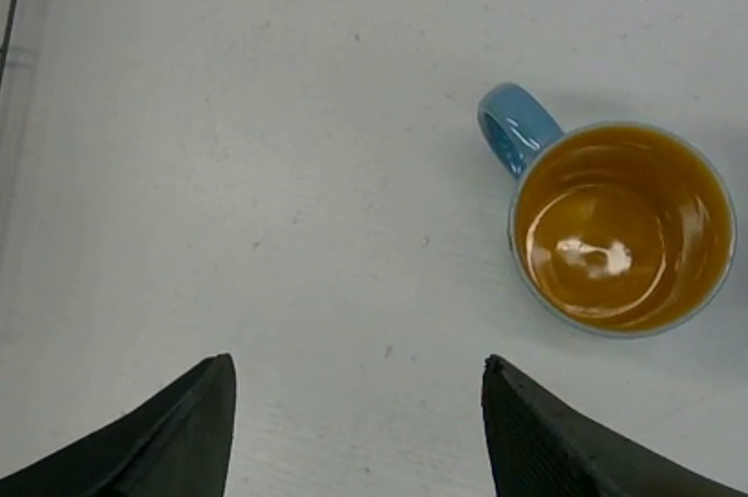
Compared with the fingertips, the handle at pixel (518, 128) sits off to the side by 6.7 cm to the right.
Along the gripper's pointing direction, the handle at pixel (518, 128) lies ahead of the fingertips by 15.2 cm.
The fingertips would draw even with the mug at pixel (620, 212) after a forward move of 17.6 cm.
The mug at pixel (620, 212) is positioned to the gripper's right.
